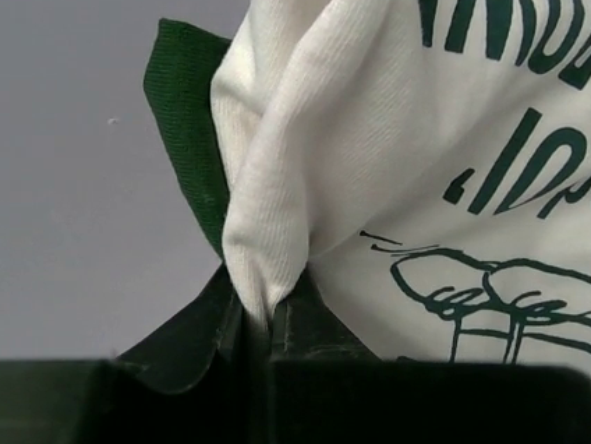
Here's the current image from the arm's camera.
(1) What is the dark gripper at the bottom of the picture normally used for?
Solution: It is used for grasping and holding objects.
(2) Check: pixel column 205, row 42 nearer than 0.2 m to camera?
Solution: yep
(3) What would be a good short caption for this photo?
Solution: Gripper pinching white and green printed fabric
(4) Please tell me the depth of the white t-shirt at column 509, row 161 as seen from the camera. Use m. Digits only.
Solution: 0.165
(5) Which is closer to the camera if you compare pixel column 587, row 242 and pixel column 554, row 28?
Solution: pixel column 554, row 28
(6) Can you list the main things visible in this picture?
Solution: Printed fabric, dark gripper, plain grey surface
